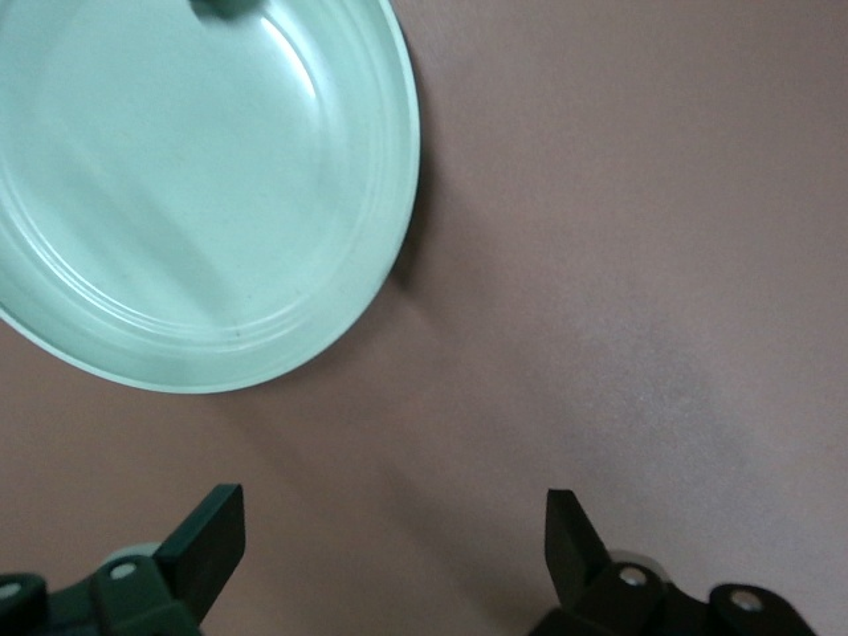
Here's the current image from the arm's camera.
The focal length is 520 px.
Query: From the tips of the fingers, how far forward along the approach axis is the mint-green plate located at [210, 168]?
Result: 2.0 inches in the pointing direction.
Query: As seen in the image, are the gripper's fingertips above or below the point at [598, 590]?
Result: In the image, the gripper's fingertips are above the point at [598, 590].
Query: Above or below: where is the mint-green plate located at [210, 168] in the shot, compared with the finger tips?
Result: In the shot, the mint-green plate located at [210, 168] is above the finger tips.
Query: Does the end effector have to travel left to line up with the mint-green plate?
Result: Yes.
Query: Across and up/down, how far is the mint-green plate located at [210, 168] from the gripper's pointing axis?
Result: You'd move 3.1 inches to the left and 4.7 inches up.
